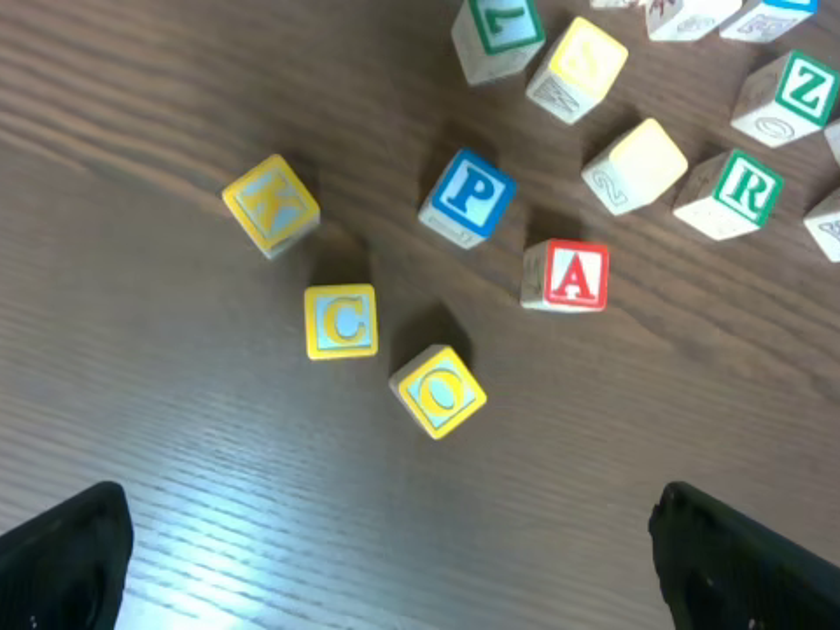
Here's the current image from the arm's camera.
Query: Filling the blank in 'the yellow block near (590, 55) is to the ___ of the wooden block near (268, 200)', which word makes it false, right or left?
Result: Left.
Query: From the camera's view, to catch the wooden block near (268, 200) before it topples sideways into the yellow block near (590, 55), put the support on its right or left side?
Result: Right.
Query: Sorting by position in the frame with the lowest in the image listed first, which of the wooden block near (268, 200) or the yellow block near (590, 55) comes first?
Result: The wooden block.
